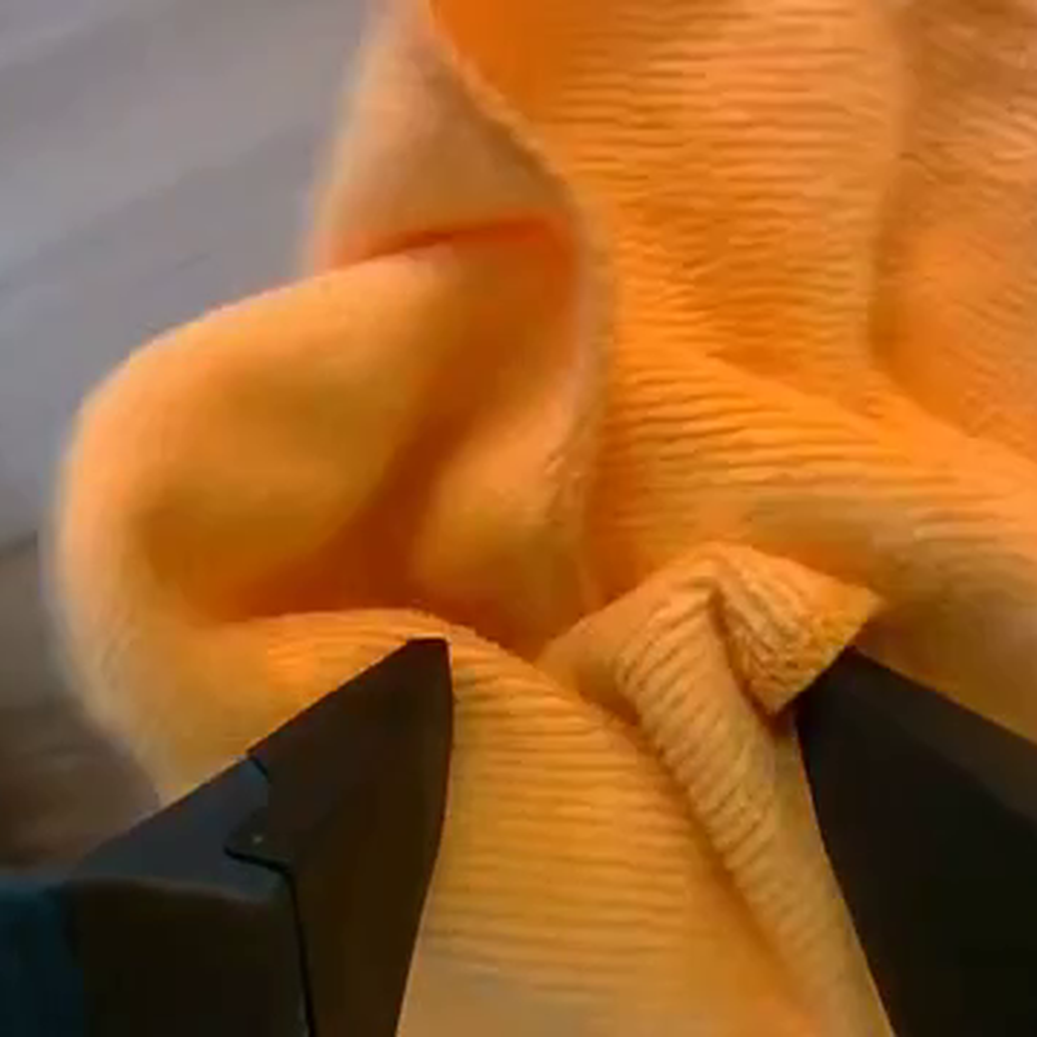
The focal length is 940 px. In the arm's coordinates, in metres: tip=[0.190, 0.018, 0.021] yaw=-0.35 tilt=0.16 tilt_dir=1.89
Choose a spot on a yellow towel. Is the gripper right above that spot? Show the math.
Yellow towel: pixel (695, 401)
Spot straight below the gripper: (637, 689)
Gap right in the image ≈ 0.006 m
Gap up in the image ≈ 0.033 m
Image right, in the arm's axes = (cos(yaw), sin(yaw)) = (cos(-0.35), sin(-0.35)) = (0.939, -0.343)
Image up, in the arm's axes = (-sin(yaw), cos(yaw)) = (0.343, 0.939)
Move = gap right × image right + gap up × image up = 0.006 × (0.939, -0.343) + 0.033 × (0.343, 0.939) = (0.017, 0.029) m
Goal = tip + move = (0.190, 0.018) + (0.017, 0.029) = (0.207, 0.047) m
Length of the move = √(0.017² + 0.029²) = 0.034 m
Lined up (within 0.02 m)? 0.034 ≥ 0.02, so no
